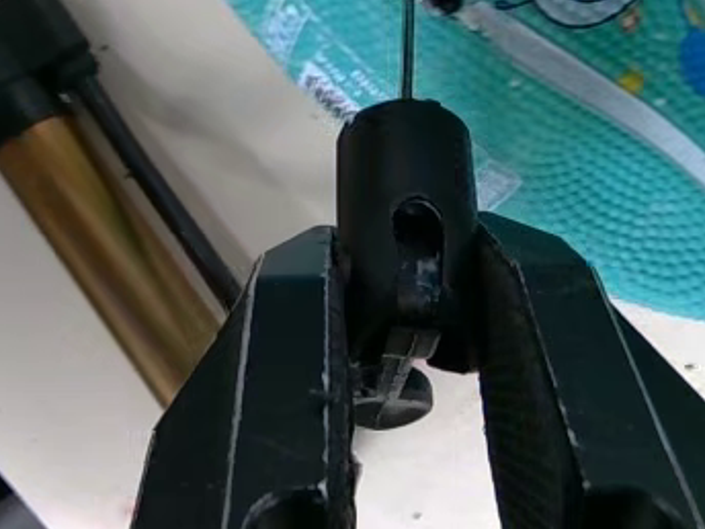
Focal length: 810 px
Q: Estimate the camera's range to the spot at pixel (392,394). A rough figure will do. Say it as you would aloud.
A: Ten centimetres.
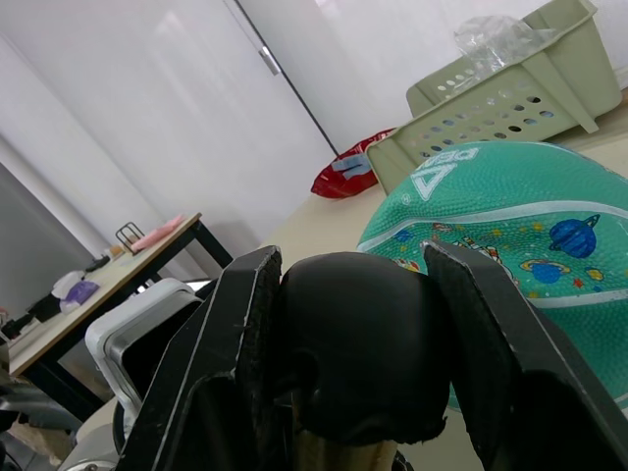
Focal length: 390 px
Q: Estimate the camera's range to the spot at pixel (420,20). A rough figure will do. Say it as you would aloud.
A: Seventy-four centimetres.
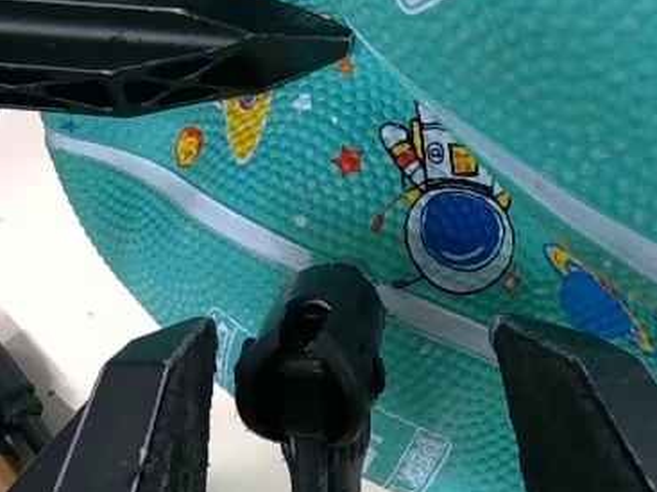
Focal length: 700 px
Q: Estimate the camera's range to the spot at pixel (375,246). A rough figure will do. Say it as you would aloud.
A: Thirteen centimetres.
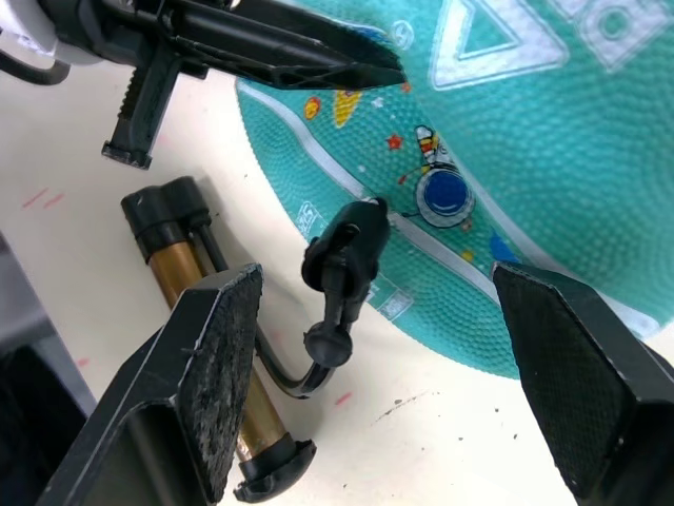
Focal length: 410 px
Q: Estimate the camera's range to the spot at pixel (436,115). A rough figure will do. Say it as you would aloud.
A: Ten centimetres.
